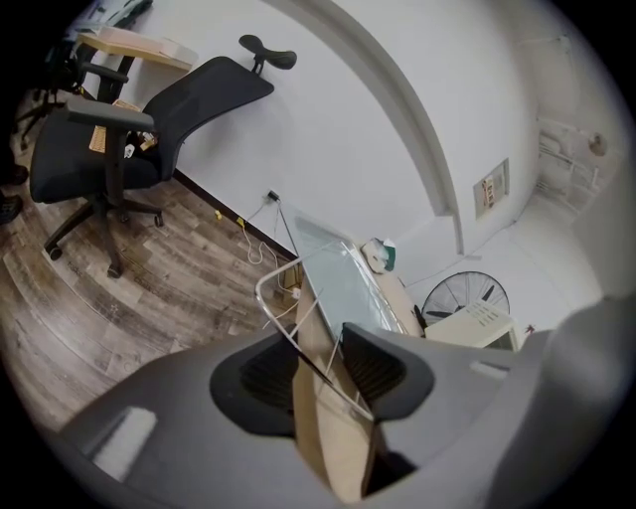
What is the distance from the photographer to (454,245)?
1.247 m

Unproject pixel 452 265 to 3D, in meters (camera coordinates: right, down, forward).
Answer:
(1.465, 0.132, 1.343)

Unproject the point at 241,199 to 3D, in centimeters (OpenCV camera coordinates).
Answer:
(-56.5, -39.5, 97.0)

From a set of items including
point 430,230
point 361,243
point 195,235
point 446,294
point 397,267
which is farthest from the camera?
point 397,267

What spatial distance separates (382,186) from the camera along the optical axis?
96.5cm

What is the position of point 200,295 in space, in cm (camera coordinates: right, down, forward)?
(-61.8, 21.4, 63.4)

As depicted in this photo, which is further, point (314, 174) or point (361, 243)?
point (314, 174)

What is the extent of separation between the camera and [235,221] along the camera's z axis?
42.52 inches

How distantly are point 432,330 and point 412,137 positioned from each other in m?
1.097

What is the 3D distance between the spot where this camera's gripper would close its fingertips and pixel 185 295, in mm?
825

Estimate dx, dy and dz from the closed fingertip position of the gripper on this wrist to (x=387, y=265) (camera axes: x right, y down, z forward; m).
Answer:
(0.177, -0.020, 0.286)

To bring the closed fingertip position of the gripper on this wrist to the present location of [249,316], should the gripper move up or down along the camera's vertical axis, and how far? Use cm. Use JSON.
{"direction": "down", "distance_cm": 31.5}

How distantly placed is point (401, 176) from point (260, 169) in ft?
3.148

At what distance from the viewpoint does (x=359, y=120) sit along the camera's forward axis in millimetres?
688

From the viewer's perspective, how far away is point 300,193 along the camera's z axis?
0.973 meters

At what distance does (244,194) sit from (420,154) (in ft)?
4.131

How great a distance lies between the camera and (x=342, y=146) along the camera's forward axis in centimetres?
78.9

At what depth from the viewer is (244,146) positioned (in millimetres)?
742

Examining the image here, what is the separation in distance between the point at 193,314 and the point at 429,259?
193.6cm

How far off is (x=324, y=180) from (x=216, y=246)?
831 millimetres

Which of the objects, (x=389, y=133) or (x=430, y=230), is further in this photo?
(x=430, y=230)

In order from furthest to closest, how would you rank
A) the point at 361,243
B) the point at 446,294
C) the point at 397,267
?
the point at 397,267 → the point at 446,294 → the point at 361,243

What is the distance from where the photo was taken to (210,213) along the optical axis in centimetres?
94.0

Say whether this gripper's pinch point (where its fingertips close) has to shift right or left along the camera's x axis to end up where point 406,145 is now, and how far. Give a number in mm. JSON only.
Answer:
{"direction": "right", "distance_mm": 558}

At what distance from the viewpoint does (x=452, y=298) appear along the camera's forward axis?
3.002 ft

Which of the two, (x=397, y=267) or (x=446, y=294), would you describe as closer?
(x=446, y=294)

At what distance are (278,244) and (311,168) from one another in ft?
2.175
